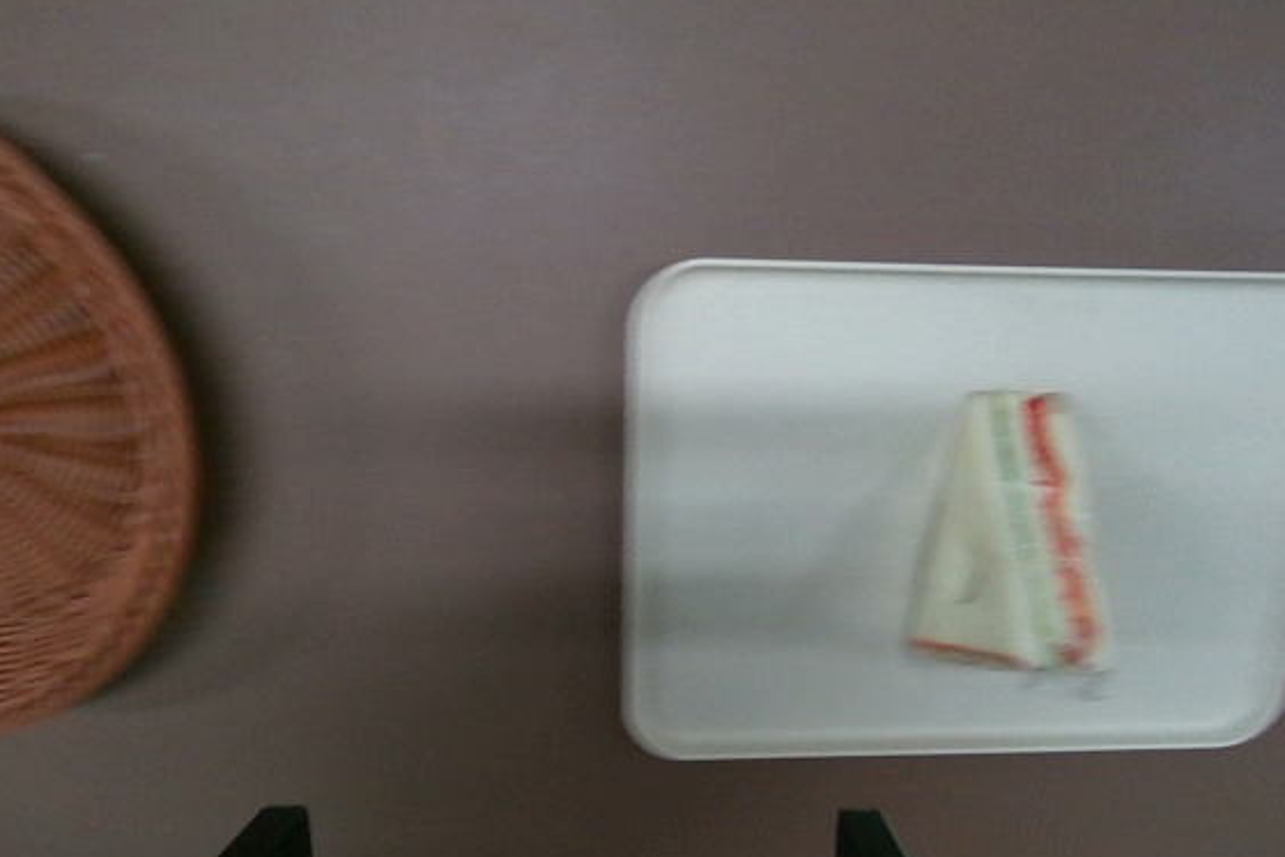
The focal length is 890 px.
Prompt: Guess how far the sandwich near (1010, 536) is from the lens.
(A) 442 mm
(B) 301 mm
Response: (A)

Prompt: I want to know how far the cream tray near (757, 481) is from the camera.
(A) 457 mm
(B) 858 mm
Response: (A)

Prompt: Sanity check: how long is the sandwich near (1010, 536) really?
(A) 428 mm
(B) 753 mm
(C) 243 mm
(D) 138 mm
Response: (D)

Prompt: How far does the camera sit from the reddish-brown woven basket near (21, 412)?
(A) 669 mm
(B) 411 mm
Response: (B)

